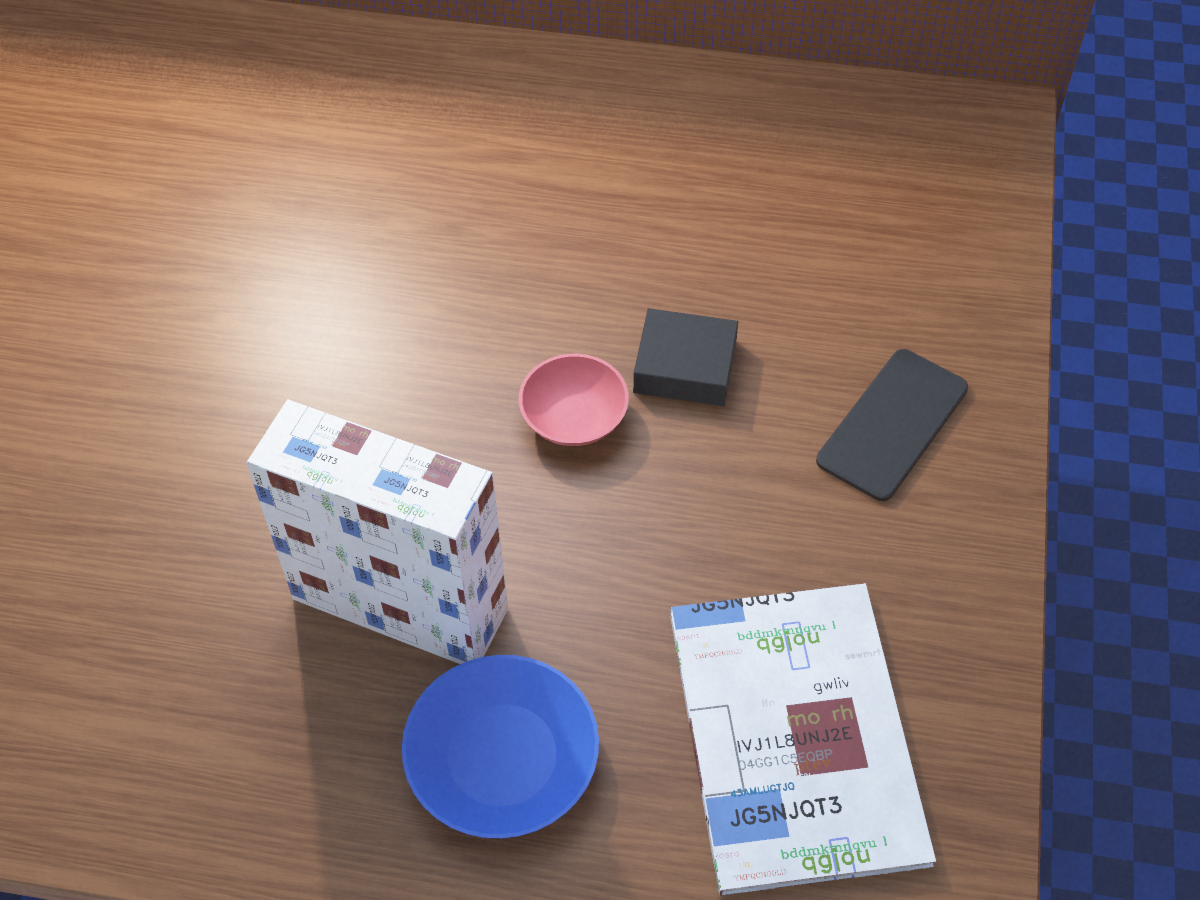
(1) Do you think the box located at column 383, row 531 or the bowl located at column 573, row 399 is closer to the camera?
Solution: The box
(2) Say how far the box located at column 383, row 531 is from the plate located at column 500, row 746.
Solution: 21 cm
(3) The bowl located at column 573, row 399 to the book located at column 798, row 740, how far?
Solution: 36 cm
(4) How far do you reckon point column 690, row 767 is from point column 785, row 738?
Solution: 7 cm
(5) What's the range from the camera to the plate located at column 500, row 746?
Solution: 123 cm
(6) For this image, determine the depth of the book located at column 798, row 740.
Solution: 123 cm
